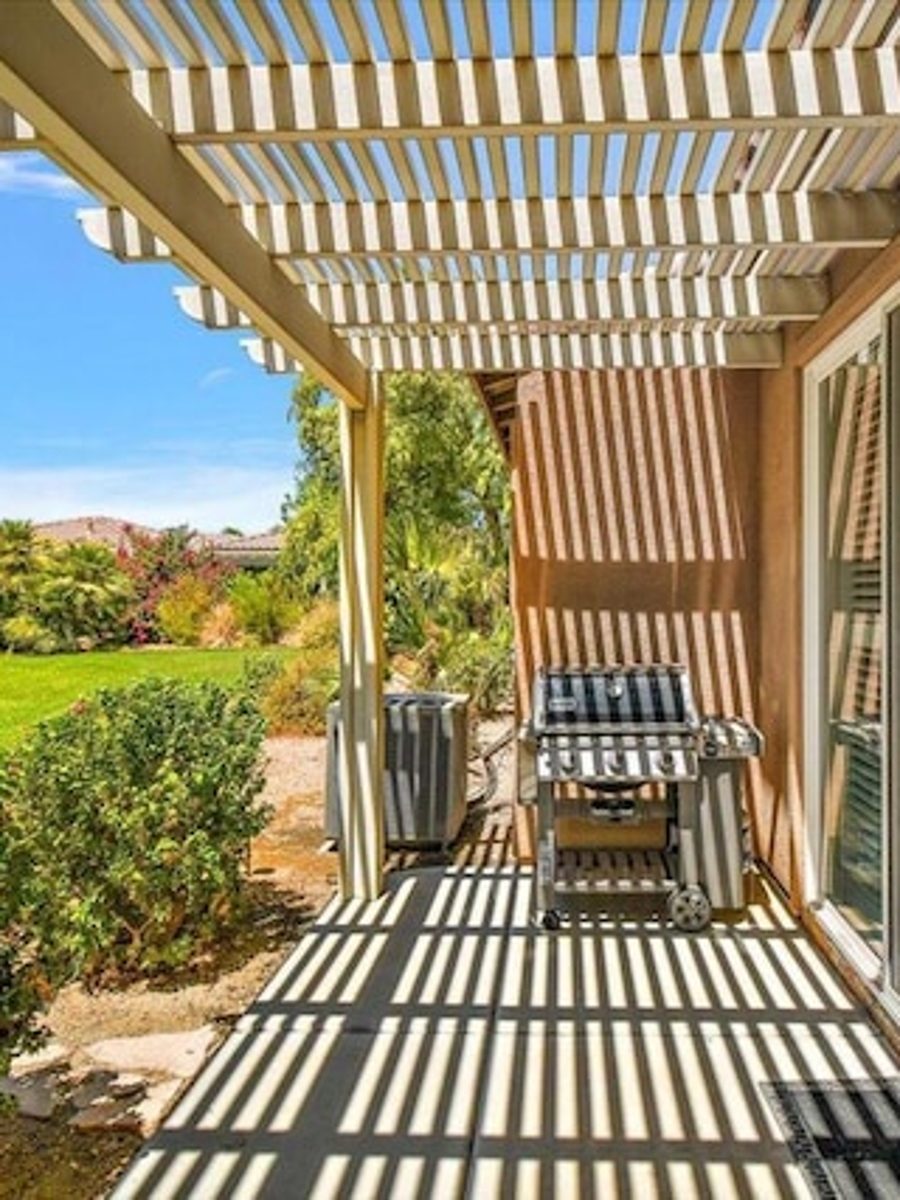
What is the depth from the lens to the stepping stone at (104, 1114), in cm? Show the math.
Edges: (66, 1122), (140, 1122)
Physical size across the view ≈ 26.3 cm
Size in the image = 140 - 66 = 74 px
Focal length ≈ 980 px
Distance = focal length · physical size / size in the image = 980 · 26.3 / 74 = 348.3 cm
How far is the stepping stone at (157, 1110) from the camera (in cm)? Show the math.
Edges: (182, 1079), (142, 1136)
Physical size across the view ≈ 25.8 cm
Size in the image = √((182 - 142)² + (1136 - 1079)²) = 70 px
Distance = focal length · physical size / size in the image = 980 · 25.8 / 70 = 361.2 cm
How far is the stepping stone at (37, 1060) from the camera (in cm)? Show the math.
Edges: (10, 1065), (73, 1053)
Physical size across the view ≈ 25.9 cm
Size in the image = √((73 - 10)² + (1065 - 1053)²) = 64 px
Distance = focal length · physical size / size in the image = 980 · 25.9 / 64 = 396.6 cm
